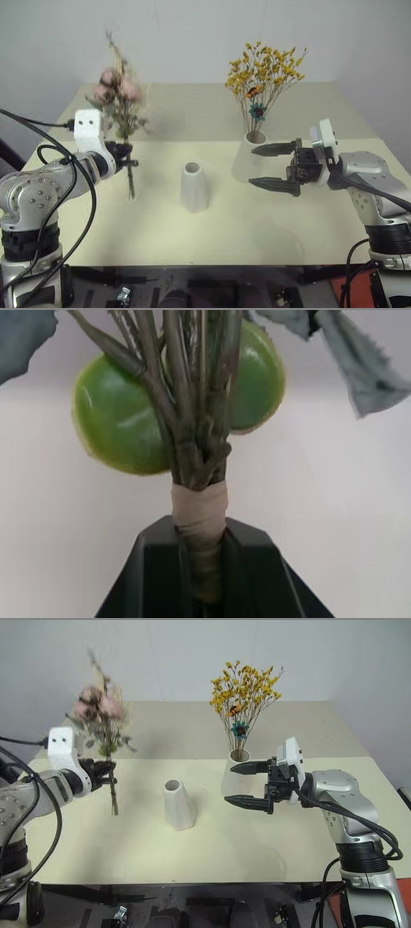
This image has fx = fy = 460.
How much distance separates the camera from the surface at (248,532)?
Options: 0.087 metres | 0.166 metres | 0.046 metres
0.087 metres
Estimate depth: the taped stem located at (200,523).
Options: 0.041 metres | 0.019 metres | 0.087 metres
0.087 metres
Figure out the depth difference between the surface at (266,386) and the closer surface at (294,584)
Options: 0.020 metres | 0.005 metres | 0.002 metres | 0.010 metres
0.020 metres
